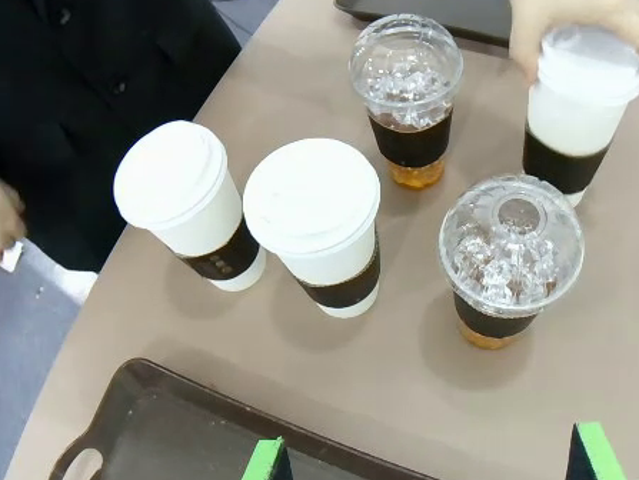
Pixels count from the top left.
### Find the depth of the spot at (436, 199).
Around 50.1 cm.

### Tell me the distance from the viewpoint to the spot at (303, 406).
Around 43.1 cm.

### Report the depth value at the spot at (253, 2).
Around 229.1 cm.

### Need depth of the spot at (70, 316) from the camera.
Around 158.1 cm.

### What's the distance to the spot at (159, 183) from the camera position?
Around 36.1 cm.

